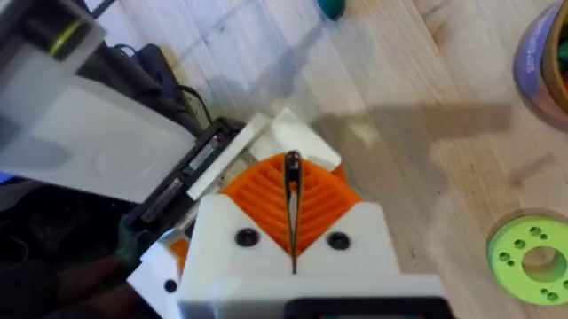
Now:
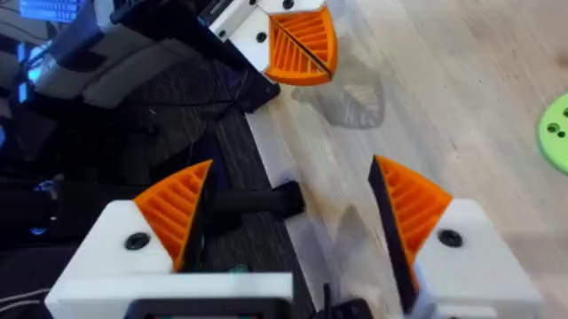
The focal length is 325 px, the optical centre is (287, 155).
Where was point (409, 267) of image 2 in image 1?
on the gripper
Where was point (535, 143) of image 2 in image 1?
[486, 260]
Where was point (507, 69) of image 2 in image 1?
[465, 183]
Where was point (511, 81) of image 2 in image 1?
[468, 197]
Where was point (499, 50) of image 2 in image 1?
[458, 161]
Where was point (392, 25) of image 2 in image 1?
[349, 113]
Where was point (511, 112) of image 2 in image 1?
[466, 228]
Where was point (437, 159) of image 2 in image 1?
hidden
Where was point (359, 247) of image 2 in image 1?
out of view
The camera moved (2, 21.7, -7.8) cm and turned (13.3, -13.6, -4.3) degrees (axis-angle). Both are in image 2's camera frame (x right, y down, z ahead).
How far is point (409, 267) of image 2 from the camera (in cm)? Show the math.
In image 1: it moves with the camera, so can't triangulate
Depth by eye ≈ 11.2 cm
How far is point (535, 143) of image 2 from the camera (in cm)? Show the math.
In image 1: (486, 260)
Lens distortion: small
Corrected for the turn = (486, 260) rotated by (-13.3, 13.6, 4.3) degrees = (638, 414)
Parallax in y = 414 - 143 = 271 px
Pixels from centre = 414 - 155 = 259 px
Depth = (focal length * move down - pixels from centre * move ahead) / parallax = (325 * 21.7 - 259 * (-7.8)) / 271 = (7052.5 - (-2020.2)) / 271 = 9072.7 / 271 = 33.5 cm
